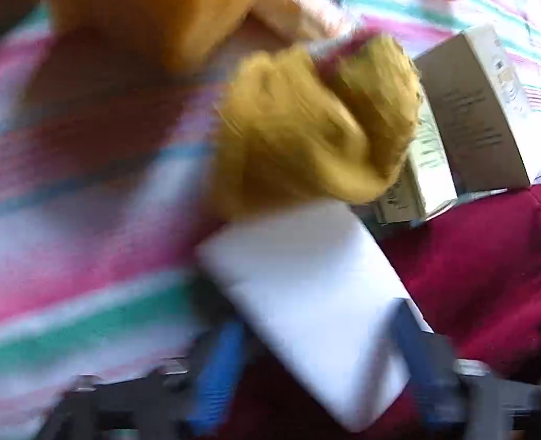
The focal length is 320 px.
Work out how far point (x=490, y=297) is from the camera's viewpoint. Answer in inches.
4.8 inches, roughly.
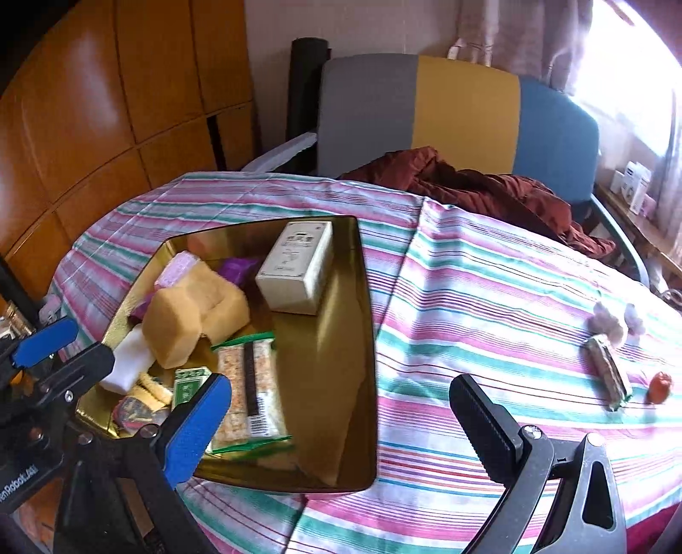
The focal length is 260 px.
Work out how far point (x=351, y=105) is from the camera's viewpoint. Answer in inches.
31.1 inches, roughly.
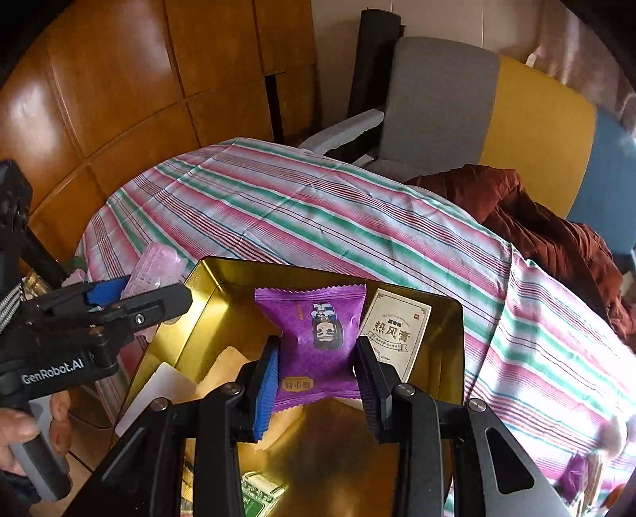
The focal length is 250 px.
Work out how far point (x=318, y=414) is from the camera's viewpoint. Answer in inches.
7.7 inches, roughly.
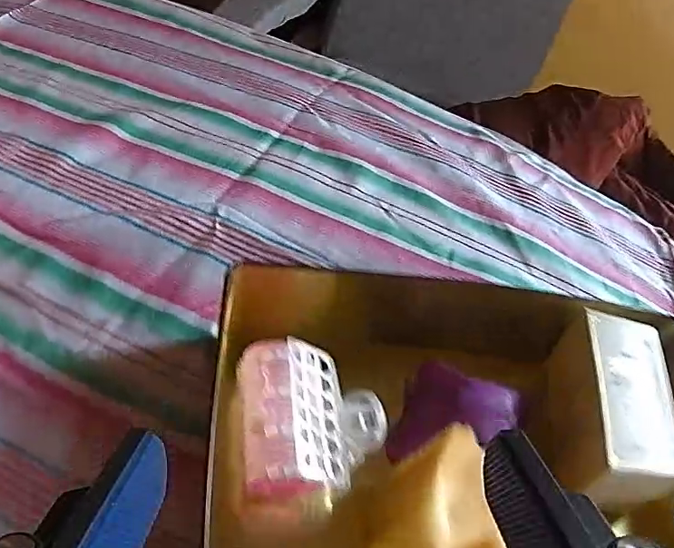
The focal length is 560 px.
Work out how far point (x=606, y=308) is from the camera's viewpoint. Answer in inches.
11.3 inches, roughly.
